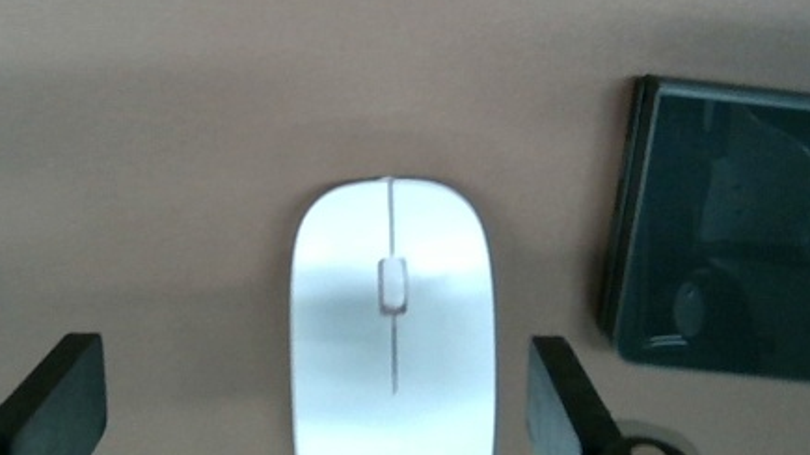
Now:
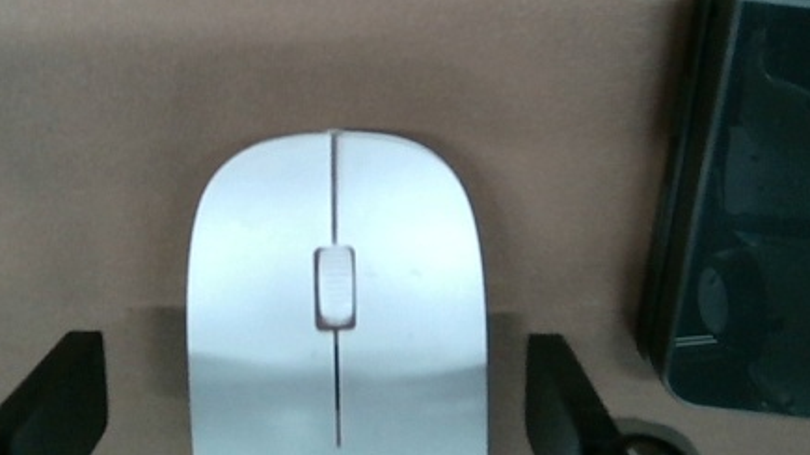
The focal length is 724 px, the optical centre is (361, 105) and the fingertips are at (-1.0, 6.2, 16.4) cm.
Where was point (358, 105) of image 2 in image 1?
[403, 159]
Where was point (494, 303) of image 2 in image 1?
[498, 296]
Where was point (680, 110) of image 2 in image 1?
[625, 163]
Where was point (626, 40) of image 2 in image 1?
[586, 113]
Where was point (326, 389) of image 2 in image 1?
[386, 353]
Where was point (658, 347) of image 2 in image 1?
[610, 326]
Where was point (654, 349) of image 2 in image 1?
[609, 328]
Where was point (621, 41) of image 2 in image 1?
[582, 114]
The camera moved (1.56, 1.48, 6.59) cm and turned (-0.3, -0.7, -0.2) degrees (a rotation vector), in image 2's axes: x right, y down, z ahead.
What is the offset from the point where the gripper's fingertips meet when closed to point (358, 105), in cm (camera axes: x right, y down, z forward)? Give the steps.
Match in image 1: (403, 159)
Lens distortion: small
With the camera's turn undone = (403, 159) rotated by (0.3, 0.7, 0.2) degrees = (412, 155)
Disparity in x = 412 - 358 = 54 px
Pixels from centre = 412 - 361 = 51 px
Depth = (focal length * move right - pixels from centre * move ahead) / disparity = (724 * 1.56 - 51 * 6.59) / 54 = (1129.44 - 336.09) / 54 = 793.35 / 54 = 14.7 cm
Right of the camera = (x - centre x) * depth / focal length = (358 - 361) * 14.7 / 724 = -0.1 cm
Down from the camera = (y - centre y) * depth / focal length = (105 - 105) * 14.7 / 724 = 0.0 cm
From the fingertips = (right, down, depth) - fingertips = (-0.1, 0.0, 14.7) - (-1.0, 6.2, 16.4) = (0.9, -6.2, -1.7) cm
Between the fingers? no
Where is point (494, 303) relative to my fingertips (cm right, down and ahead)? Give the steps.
Match in image 1: (498, 296)
Lens distortion: small
With the camera's turn undone = (498, 296) rotated by (0.3, 0.7, 0.2) degrees = (506, 293)
Disparity in x = 506 - 494 = 12 px
Pixels from centre = 506 - 361 = 145 px
Depth = (focal length * move right - pixels from centre * move ahead) / disparity = (724 * 1.56 - 145 * 6.59) / 12 = (1129.44 - 955.55) / 12 = 173.89 / 12 = 14.5 cm
Right of the camera = (x - centre x) * depth / focal length = (494 - 361) * 14.5 / 724 = 2.7 cm
Down from the camera = (y - centre y) * depth / focal length = (303 - 105) * 14.5 / 724 = 4.0 cm
From the fingertips = (right, down, depth) - fingertips = (2.7, 4.0, 14.5) - (-1.0, 6.2, 16.4) = (3.7, -2.2, -1.9) cm
Between the fingers? no
